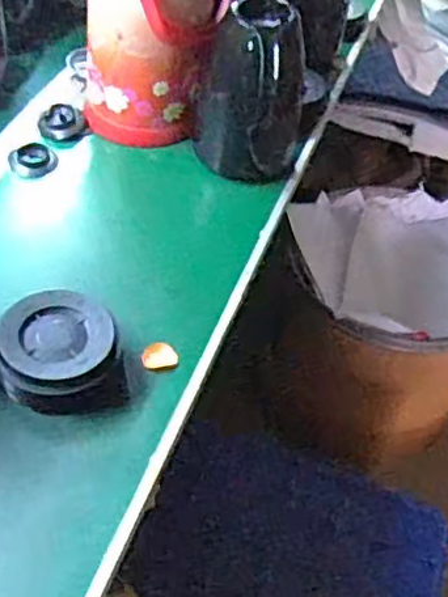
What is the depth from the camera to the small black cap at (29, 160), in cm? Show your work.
Opposite edges: (8, 160), (57, 160)
Physical size across the line of sight ≈ 6.3 cm
Apparent size = 57 − 8 = 49 px
Focal length ≈ 780 px
Distance from the camera = focal length × physical size ÷ apparent size = 780 × 6.3 ÷ 49 = 100.3 cm
